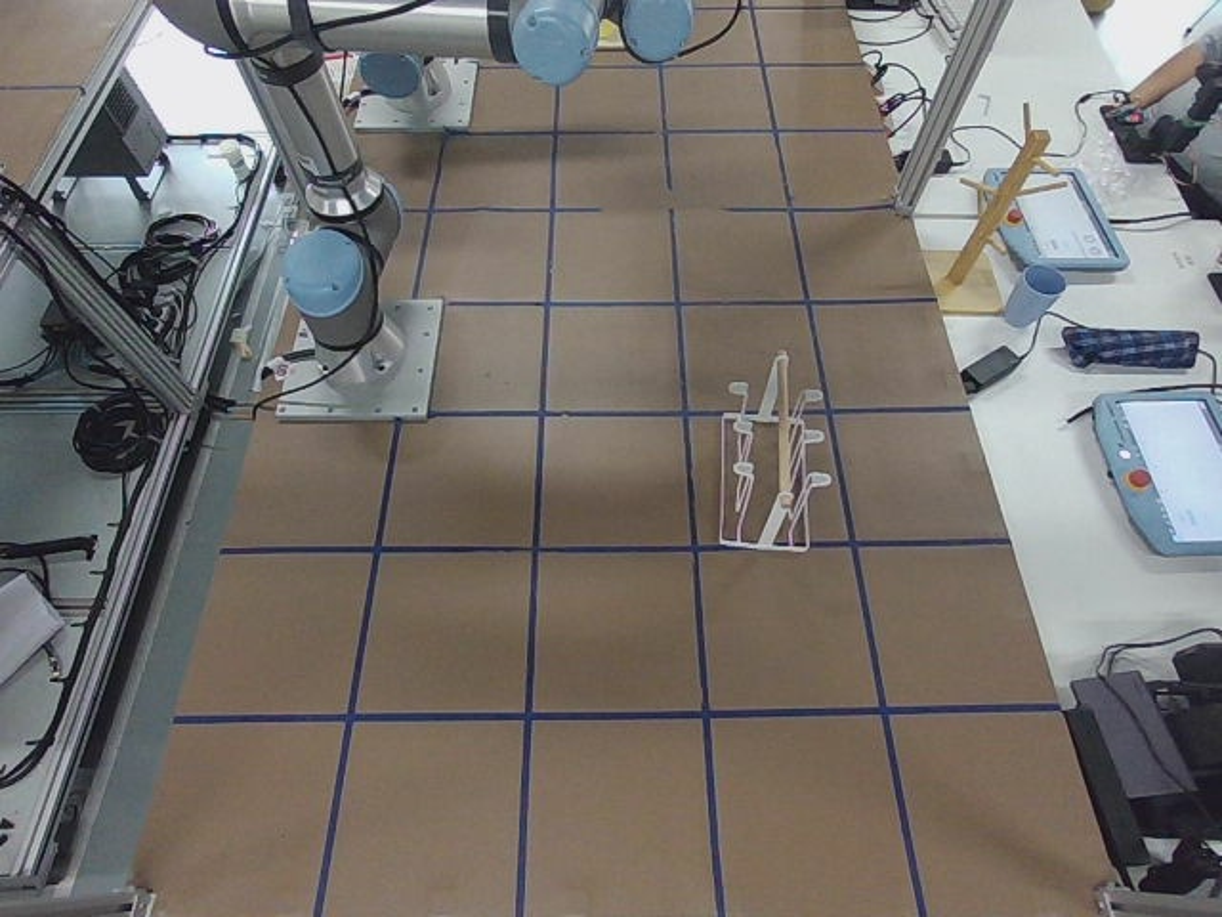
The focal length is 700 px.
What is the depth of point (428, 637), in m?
1.002
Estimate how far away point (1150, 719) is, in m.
0.924
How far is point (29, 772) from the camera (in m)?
1.509
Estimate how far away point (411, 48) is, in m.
0.698
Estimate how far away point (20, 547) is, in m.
1.753
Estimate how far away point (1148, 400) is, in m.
1.226
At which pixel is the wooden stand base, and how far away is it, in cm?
(969, 277), 139.5 cm
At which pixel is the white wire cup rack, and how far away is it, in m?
(760, 488), 1.105 m
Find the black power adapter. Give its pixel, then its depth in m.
(1005, 360), 1.301 m
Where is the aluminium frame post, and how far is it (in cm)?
(974, 44), 110.9 cm
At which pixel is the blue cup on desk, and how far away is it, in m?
(1039, 285), 1.310 m
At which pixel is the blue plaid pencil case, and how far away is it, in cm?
(1085, 344), 130.4 cm
